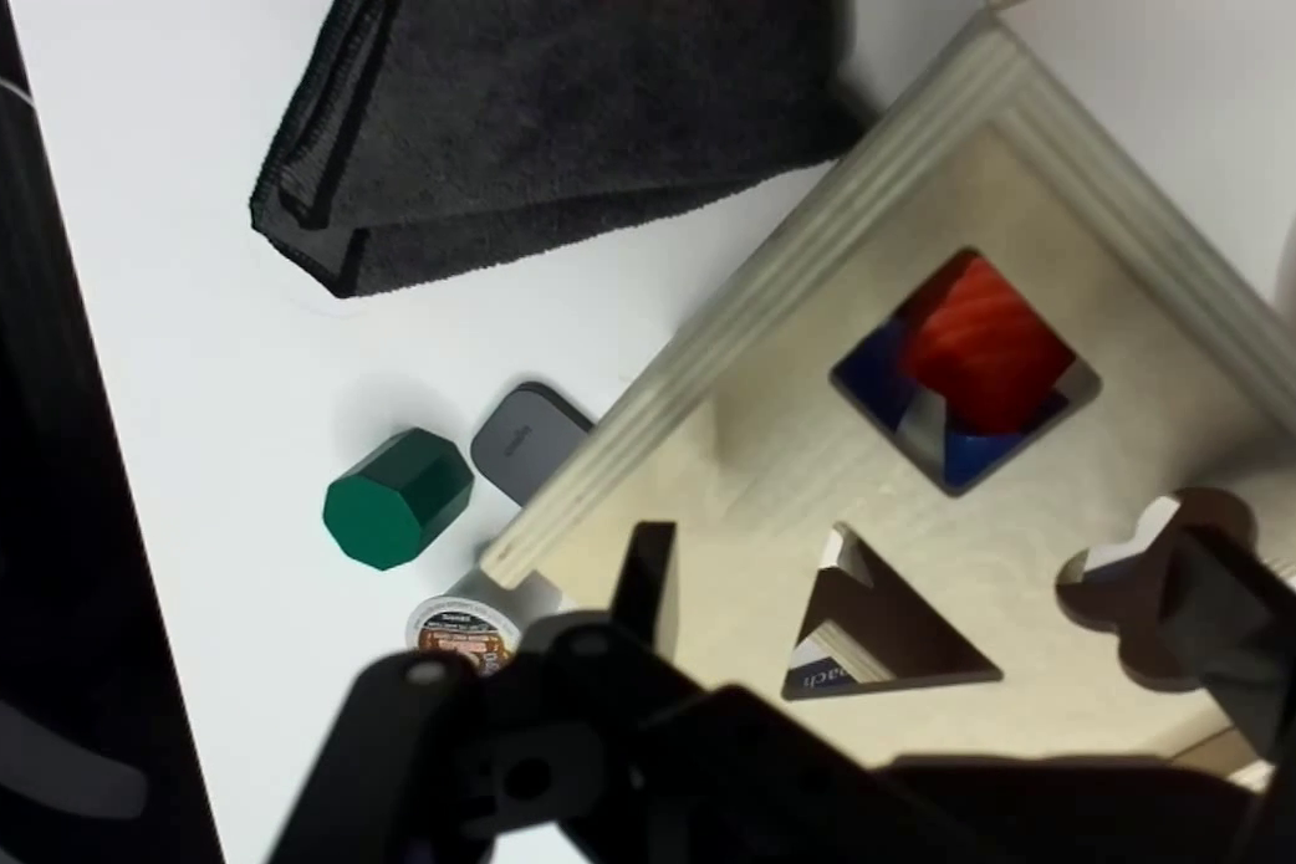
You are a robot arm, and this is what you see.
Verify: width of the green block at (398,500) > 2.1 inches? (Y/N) N
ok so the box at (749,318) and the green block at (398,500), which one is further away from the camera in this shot the green block
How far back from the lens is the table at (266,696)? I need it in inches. about 17.5 inches
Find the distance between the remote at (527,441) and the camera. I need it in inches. about 13.3 inches
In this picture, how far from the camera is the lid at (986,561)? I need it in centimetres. about 17.7 centimetres
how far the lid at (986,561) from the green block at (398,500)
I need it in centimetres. about 22.0 centimetres
